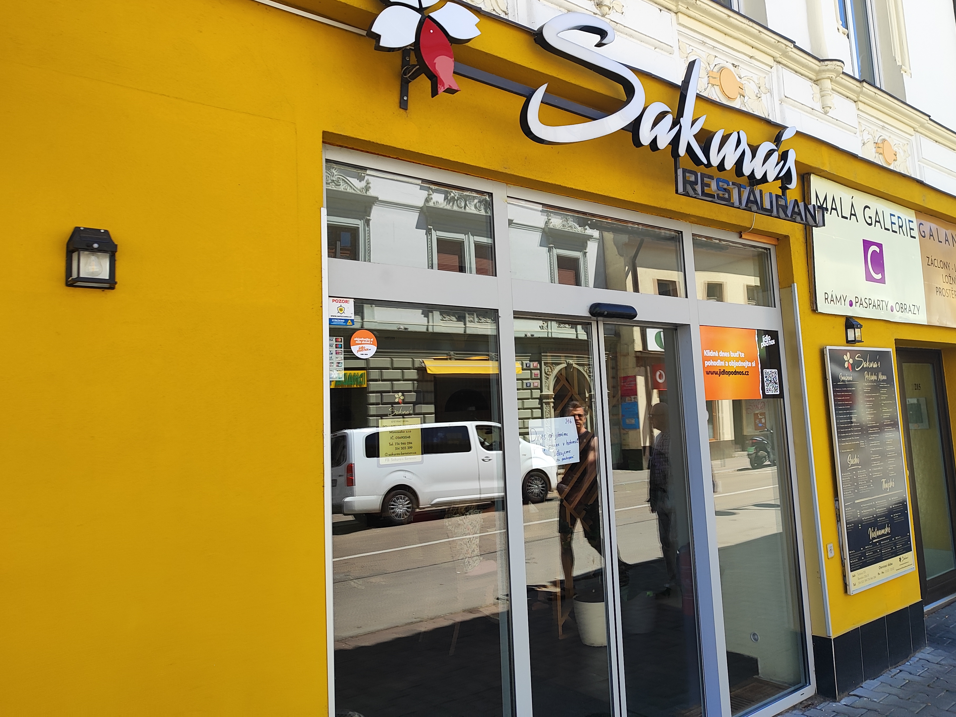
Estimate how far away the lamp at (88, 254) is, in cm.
198.8
